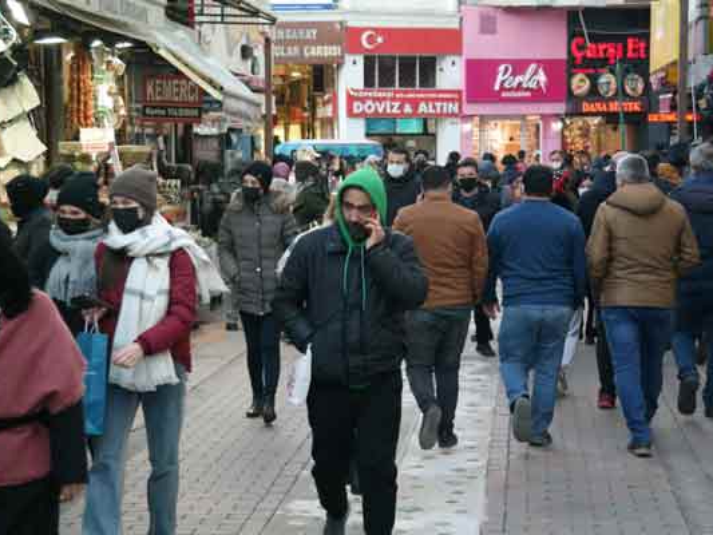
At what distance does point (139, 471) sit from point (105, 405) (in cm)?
297

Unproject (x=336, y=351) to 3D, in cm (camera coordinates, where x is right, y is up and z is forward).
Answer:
(-9, -37, 674)

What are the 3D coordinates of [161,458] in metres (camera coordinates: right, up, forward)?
(-0.89, -0.87, 7.00)

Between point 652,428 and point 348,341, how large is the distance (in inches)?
181

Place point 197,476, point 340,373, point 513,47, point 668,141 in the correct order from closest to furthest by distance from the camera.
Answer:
point 340,373 < point 197,476 < point 668,141 < point 513,47

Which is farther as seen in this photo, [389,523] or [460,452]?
[460,452]

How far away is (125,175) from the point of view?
22.5 feet

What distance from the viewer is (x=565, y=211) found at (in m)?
9.84

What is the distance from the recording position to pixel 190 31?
23.8 metres

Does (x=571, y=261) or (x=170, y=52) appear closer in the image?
(x=571, y=261)

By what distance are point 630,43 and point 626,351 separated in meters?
42.6

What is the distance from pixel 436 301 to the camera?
991cm

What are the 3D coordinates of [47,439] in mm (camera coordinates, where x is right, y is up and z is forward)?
(-1040, -579, 5154)

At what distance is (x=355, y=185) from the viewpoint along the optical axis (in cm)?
670

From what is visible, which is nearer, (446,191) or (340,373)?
(340,373)

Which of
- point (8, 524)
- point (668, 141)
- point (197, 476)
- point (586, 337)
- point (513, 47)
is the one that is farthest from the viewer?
point (513, 47)

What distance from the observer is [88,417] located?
21.2ft

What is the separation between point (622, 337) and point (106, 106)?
9303 mm

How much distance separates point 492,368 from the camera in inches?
551

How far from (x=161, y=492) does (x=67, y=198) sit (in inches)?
56.0

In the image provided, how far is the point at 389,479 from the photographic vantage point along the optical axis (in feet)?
22.3

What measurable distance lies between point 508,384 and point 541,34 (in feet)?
141

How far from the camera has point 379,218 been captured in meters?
6.81
